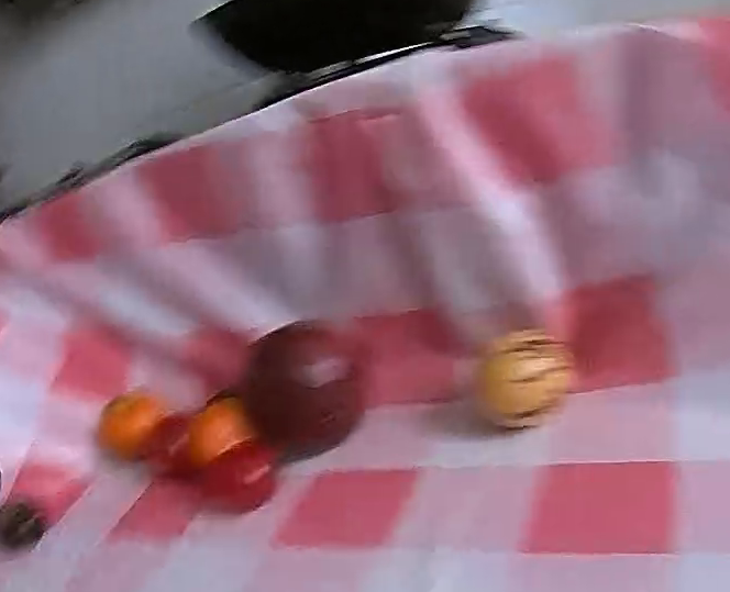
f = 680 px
### Of point (x=220, y=199) and point (x=131, y=18), which sits deeper in the scene?
point (x=131, y=18)

### How much distance separates the camera from the dark red fruit located at (x=307, y=392)? Round it.
13 inches

### In this picture, how far from the camera is the yellow fruit located at (x=522, y=381)? Round it.
11 inches

### dist the yellow fruit located at (x=522, y=381) to the dark red fruit located at (x=307, y=392)? Round it.
4 inches

### Range to point (x=703, y=444)? Round it.
10 inches

### Are the camera and point (x=213, y=489) separated by more than 19 inches?
no

### What's the distance to point (x=551, y=561) from the camera position? Round it.
9 inches

